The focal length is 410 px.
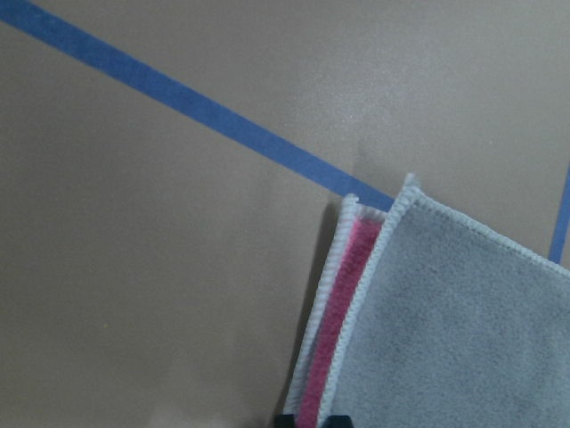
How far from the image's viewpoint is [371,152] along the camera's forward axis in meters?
0.182

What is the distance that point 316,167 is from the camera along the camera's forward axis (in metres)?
0.172

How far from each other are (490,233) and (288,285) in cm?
10.6

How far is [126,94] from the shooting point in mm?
145

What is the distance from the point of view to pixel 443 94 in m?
0.198

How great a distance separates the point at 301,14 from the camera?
172 millimetres

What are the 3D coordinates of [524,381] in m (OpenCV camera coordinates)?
(0.122, 0.084, 0.210)

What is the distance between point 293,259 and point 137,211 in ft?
0.204

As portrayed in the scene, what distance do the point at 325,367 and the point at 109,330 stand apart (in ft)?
0.277

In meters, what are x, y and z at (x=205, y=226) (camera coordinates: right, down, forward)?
(-0.030, 0.004, 0.154)

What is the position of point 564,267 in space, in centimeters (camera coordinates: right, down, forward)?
(15.2, 2.8, 22.5)

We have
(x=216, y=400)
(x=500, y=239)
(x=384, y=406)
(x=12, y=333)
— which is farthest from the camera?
(x=500, y=239)

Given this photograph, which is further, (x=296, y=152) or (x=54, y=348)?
(x=296, y=152)

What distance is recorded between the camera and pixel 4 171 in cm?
13.1

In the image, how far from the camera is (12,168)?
0.432 feet

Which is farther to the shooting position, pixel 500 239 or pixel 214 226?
pixel 500 239

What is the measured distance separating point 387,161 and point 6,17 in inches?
5.94

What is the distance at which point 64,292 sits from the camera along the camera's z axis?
0.136 meters

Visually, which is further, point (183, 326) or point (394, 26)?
point (394, 26)

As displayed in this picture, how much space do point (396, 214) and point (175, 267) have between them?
0.317ft

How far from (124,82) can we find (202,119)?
0.096ft

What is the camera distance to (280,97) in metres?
0.167

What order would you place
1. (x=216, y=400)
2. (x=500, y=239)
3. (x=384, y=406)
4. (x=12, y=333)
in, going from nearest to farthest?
1. (x=12, y=333)
2. (x=216, y=400)
3. (x=384, y=406)
4. (x=500, y=239)
